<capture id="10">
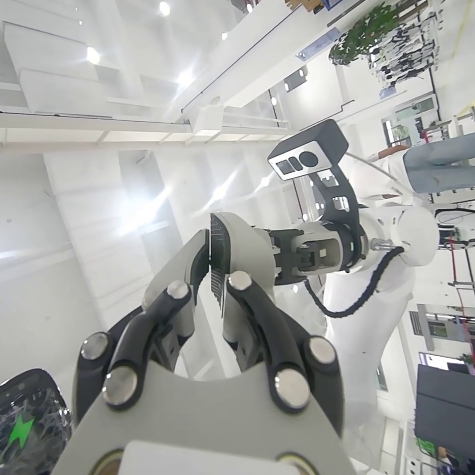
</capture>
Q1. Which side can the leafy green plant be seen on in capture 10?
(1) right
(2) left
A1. (1)

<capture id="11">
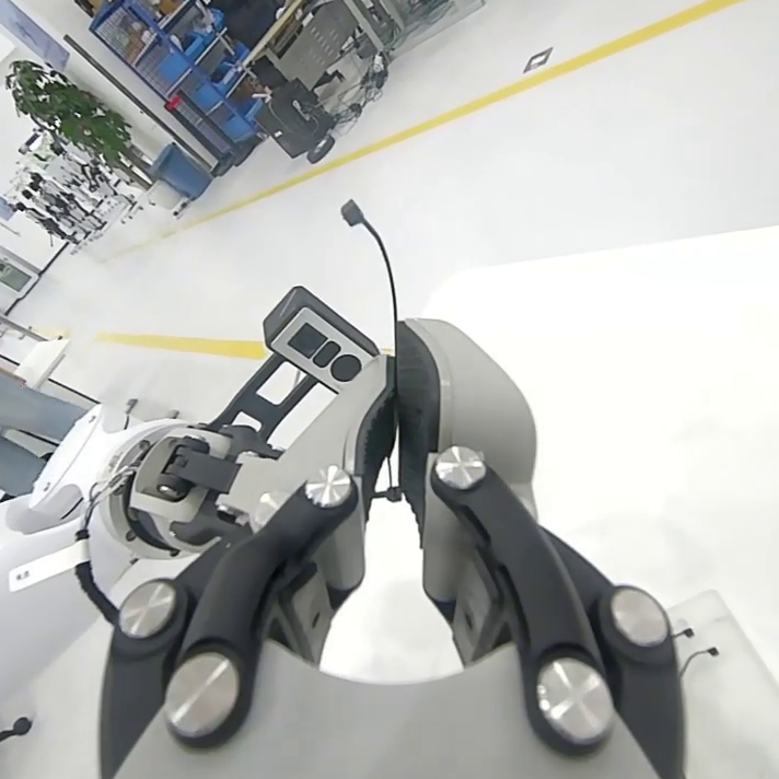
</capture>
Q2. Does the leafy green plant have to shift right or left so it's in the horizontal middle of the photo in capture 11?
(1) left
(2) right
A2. (2)

